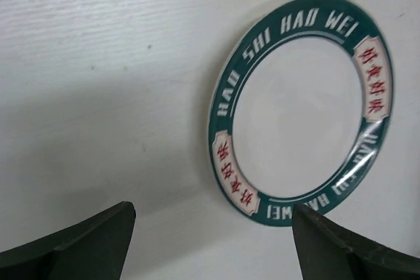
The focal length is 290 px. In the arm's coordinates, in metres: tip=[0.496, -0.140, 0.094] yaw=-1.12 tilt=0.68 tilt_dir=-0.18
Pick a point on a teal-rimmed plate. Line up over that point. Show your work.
Teal-rimmed plate: at (300, 109)
Going straight down, the gripper lands at: (173, 168)
Gap right in the picture ≈ 0.110 m
Gap up in the picture ≈ 0.038 m
Picture right, in the arm's axes = (cos(yaw), sin(yaw)) = (cos(-1.12), sin(-1.12)) = (0.436, -0.900)
Picture up, in the arm's axes = (-sin(yaw), cos(yaw)) = (0.900, 0.436)
Move = gap right · picture right + gap up · picture up = 0.110 · (0.436, -0.900) + 0.038 · (0.900, 0.436) = (0.082, -0.082) m
Target = tip + move = (0.496, -0.140) + (0.082, -0.082) = (0.578, -0.222) m
Length of the move = √(0.082² + (-0.082)²) = 0.116 m
Lined up to begin with (within 0.02 m)? 0.116 ≥ 0.02, so no
